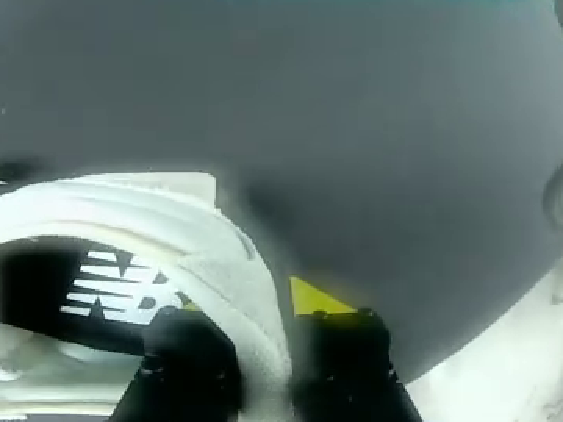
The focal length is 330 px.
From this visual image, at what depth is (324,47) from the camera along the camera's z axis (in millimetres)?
241

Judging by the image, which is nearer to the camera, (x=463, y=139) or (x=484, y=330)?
(x=463, y=139)

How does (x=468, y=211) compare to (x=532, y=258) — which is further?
(x=532, y=258)

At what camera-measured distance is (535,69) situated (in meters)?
0.33

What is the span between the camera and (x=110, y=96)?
20.0cm

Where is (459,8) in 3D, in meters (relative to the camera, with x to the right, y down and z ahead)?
(0.208, -0.221, 0.284)

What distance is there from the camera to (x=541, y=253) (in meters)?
0.34

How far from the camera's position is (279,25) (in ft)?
0.76

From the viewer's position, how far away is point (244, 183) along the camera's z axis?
229 mm

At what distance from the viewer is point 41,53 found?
0.18 metres

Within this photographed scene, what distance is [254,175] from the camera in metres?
0.23

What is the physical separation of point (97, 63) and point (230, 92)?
104 millimetres

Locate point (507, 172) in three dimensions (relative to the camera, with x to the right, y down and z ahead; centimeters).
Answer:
(25.4, -3.2, 30.7)

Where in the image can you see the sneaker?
(66, 278)

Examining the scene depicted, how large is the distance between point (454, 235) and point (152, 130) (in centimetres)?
27.6

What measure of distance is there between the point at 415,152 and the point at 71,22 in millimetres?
306

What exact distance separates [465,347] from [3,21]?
1.924 feet
